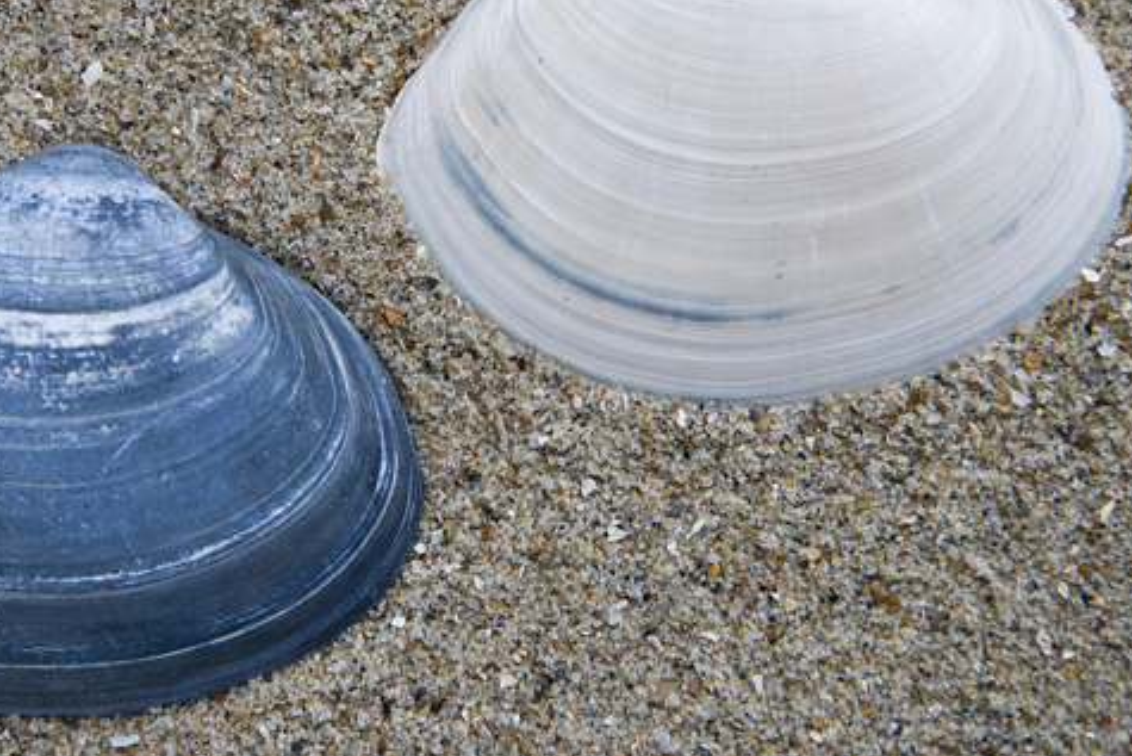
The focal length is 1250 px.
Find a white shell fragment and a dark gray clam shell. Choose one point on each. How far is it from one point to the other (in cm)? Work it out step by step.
White shell fragment: pixel (759, 134), depth ≈ 6.5 cm
Dark gray clam shell: pixel (79, 461), depth ≈ 6.3 cm
Offset in the image plane ≈ 3.9 cm
Depth offset = 6.5 - 6.3 = 0.2 cm
Total distance = √(offset in the image plane² + depth offset²) = √(3.9² + 0.2²) = 3.9 cm
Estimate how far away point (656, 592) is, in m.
0.070
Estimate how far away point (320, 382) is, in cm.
6.7
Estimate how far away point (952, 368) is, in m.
0.071
